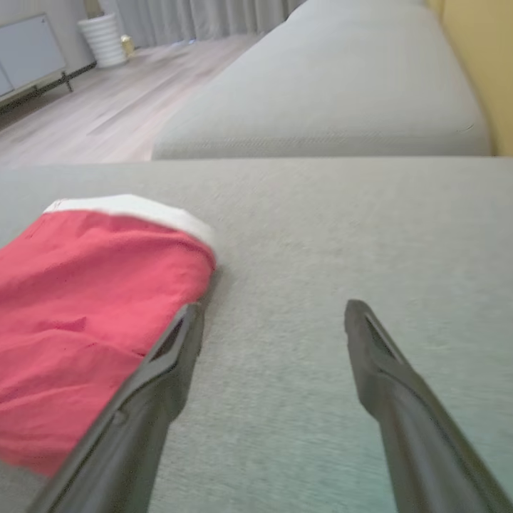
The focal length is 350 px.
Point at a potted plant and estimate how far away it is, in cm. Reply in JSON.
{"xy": [99, 27], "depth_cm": 279.9}
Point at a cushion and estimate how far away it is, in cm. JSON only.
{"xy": [349, 86], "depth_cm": 57.3}
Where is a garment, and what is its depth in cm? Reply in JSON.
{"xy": [20, 348], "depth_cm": 17.3}
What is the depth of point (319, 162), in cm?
36.8
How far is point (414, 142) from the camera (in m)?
0.490
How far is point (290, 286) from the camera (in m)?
0.227
